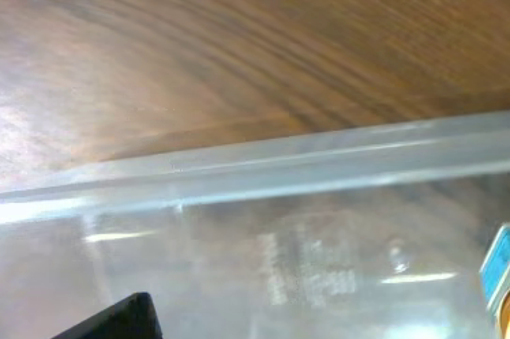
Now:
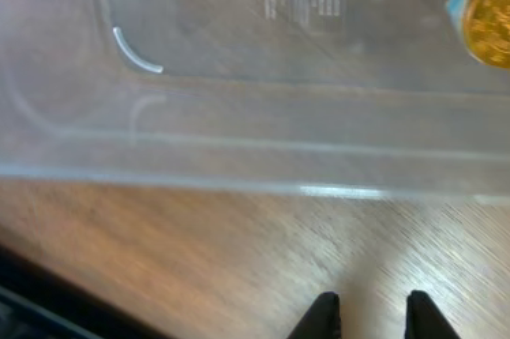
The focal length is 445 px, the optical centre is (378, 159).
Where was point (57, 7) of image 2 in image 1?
[69, 316]
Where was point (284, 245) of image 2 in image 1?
out of view
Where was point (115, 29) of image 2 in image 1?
hidden
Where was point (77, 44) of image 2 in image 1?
out of view
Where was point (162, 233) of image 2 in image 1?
out of view
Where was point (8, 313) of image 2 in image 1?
out of view
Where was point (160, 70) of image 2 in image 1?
out of view
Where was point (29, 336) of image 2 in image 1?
out of view
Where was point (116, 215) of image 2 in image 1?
out of view
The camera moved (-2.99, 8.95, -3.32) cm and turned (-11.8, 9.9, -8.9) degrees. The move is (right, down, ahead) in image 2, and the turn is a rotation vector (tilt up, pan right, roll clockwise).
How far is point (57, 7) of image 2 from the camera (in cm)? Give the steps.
In image 1: (69, 316)
Lens distortion: small
Without the rotation = (69, 316) rotated by (11.8, -9.9, 8.9) degrees = (-61, 174)
Shift in y = 174 - 7 = 167 px
Pixels from centre = 174 - 159 = 15 px
Depth = (focal length × move down - pixels from centre × move ahead) / shift = (445 × 8.95 - 15 × (-3.32)) / 167 = (3982.75 - (-49.8)) / 167 = 4032.55 / 167 = 24.1 cm
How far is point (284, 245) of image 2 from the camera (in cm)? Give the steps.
In image 1: out of view, so can't triangulate
Estimated depth ≈ 30.1 cm
